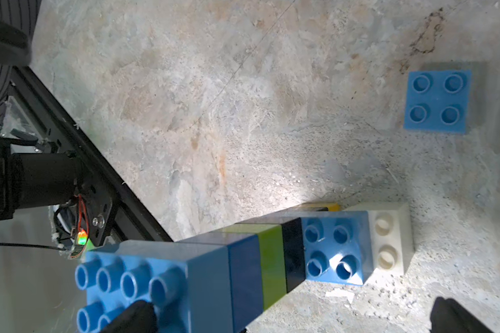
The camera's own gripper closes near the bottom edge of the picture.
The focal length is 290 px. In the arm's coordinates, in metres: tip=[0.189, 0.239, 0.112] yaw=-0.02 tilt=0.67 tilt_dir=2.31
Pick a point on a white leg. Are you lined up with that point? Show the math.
White leg: at (388, 240)
Where the gripper would land, going straight down: (344, 260)
Error right in the picture ~ 0.017 m
Error up in the picture ~ 0.005 m
Picture right, in the arm's axes = (cos(yaw), sin(yaw)) = (cos(-0.02), sin(-0.02)) = (1.000, -0.020)
Picture up, in the arm's axes = (-sin(yaw), cos(yaw)) = (0.020, 1.000)
Move = error right * picture right + error up * picture up = 0.017 * (1.000, -0.020) + 0.005 * (0.020, 1.000) = (0.017, 0.005) m
New position = tip + move = (0.189, 0.239) + (0.017, 0.005) = (0.206, 0.244) m
Distance to move = sqrt(0.017**2 + 0.005**2) = 0.018 m
Lined up (within 0.02 m)? 0.018 < 0.02, so yes
